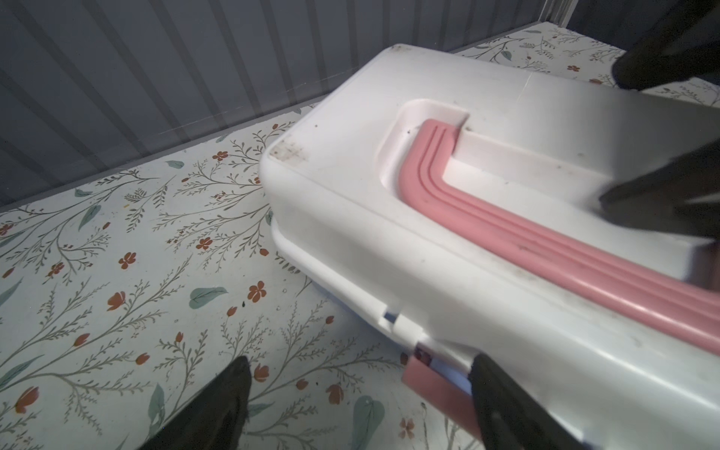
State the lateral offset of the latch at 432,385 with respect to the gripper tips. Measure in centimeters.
Approximately 3.1 centimeters right.
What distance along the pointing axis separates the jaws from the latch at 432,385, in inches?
Looks like 0.2 inches.
